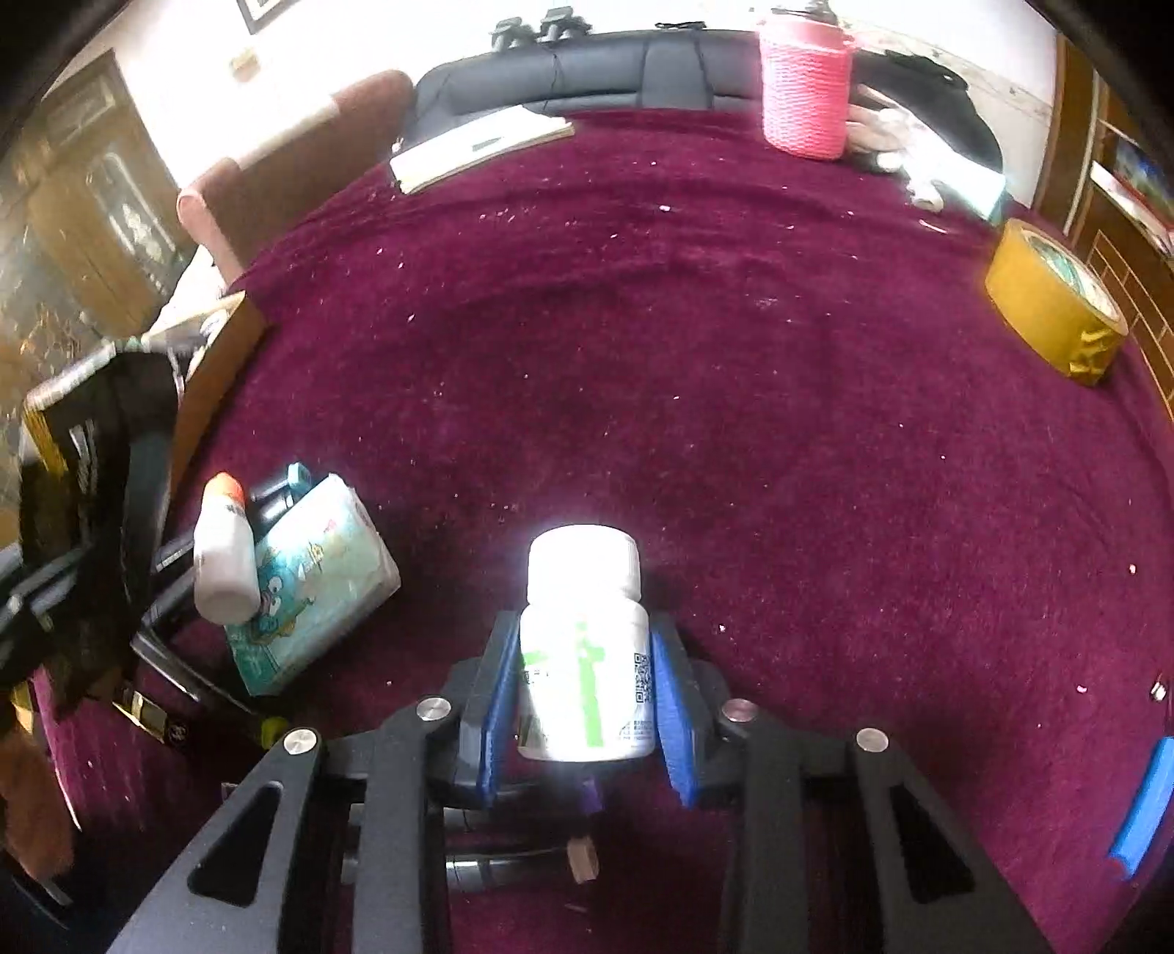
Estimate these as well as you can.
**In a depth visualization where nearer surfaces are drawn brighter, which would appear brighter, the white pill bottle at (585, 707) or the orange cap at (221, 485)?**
The white pill bottle

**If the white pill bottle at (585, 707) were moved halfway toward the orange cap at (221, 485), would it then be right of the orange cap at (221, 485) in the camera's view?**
Yes

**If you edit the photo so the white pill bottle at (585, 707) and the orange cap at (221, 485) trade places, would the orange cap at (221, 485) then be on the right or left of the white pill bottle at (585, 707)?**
Right

